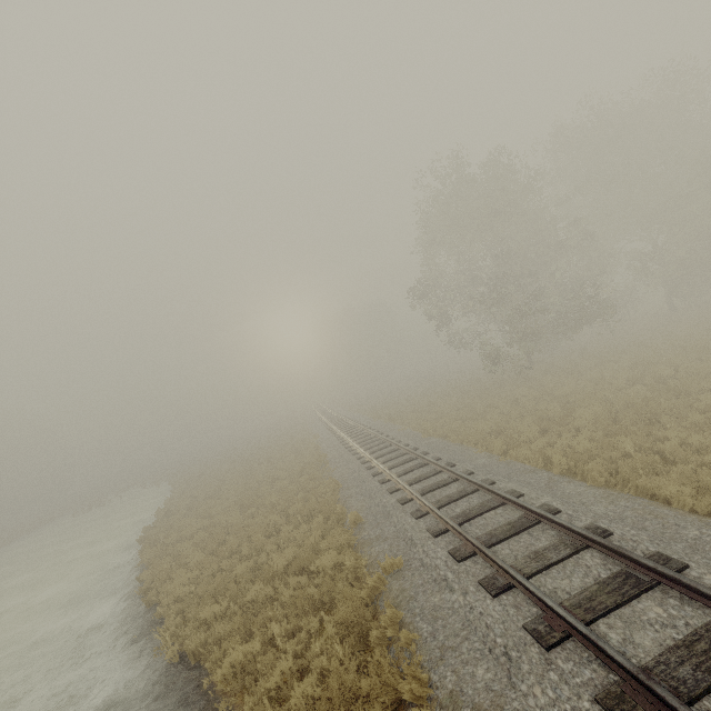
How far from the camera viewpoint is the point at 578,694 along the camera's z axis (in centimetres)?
398

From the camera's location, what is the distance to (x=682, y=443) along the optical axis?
9.40 m

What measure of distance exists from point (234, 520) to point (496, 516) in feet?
39.8

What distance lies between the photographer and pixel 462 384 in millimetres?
32125

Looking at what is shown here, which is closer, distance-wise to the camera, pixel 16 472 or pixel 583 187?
pixel 583 187

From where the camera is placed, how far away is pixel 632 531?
624 centimetres

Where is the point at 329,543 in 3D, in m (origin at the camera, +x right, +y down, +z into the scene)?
(-0.79, 5.71, 10.77)

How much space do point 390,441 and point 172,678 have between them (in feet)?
40.6

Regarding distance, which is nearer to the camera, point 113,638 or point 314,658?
point 314,658

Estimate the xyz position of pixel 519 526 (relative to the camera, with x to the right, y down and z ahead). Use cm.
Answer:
(342, 356, 742)

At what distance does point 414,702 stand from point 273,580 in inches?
235

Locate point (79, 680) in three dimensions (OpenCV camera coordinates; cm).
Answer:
(-704, 829, 907)

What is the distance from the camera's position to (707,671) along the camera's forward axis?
3723 millimetres

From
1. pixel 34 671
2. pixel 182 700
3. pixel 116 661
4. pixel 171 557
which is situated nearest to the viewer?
pixel 182 700

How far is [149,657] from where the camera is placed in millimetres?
8828

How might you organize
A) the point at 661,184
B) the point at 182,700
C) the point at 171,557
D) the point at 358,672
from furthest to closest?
the point at 661,184 → the point at 171,557 → the point at 182,700 → the point at 358,672

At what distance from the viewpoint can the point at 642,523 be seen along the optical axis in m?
6.53

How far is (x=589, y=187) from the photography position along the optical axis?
27109 millimetres

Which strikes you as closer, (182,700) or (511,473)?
(182,700)

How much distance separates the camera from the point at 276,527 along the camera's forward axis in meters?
13.4
